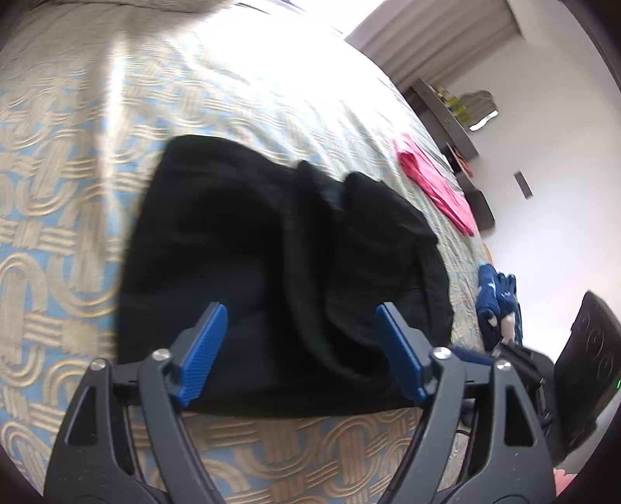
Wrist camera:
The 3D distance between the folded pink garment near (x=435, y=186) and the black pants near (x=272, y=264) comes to 0.506 metres.
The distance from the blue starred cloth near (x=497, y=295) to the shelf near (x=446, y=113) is 2.115 metres.
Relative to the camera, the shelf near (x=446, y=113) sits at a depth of 1.669 metres.
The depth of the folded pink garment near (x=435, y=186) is 0.499 metres.
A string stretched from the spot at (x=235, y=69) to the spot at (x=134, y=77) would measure 0.157 metres.
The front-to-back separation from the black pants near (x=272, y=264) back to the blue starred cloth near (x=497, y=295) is 0.216 metres.
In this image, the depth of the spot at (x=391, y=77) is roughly 1.877 metres.
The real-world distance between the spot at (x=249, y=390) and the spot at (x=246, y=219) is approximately 0.116 metres.
